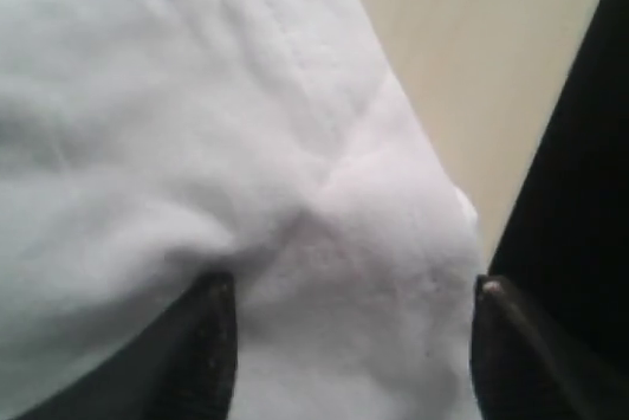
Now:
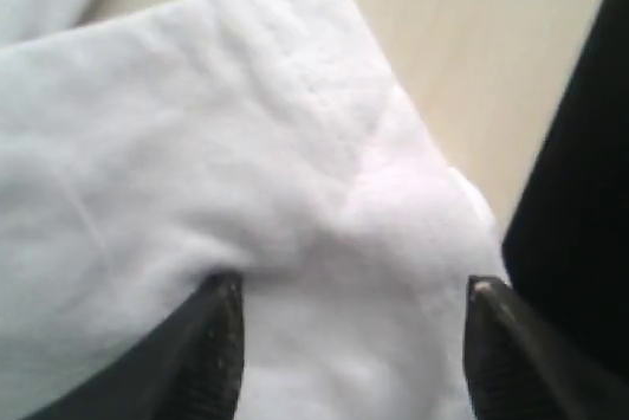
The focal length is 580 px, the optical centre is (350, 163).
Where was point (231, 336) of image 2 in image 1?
on the gripper
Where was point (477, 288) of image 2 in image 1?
on the gripper
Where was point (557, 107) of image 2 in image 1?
[581, 33]
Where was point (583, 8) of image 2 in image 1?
out of view
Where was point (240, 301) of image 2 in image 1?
on the gripper
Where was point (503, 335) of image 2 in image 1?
on the gripper
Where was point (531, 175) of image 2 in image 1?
[557, 101]
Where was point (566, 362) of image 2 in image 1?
on the gripper
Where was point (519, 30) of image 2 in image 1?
out of view
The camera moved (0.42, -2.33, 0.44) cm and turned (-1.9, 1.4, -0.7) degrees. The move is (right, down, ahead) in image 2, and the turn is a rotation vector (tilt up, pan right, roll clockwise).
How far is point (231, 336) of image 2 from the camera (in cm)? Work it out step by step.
Same point in image 1: it moves with the camera, so can't triangulate
Estimated depth: about 10.7 cm
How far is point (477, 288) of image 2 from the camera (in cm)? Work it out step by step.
Same point in image 1: it moves with the camera, so can't triangulate
Estimated depth: about 11.0 cm
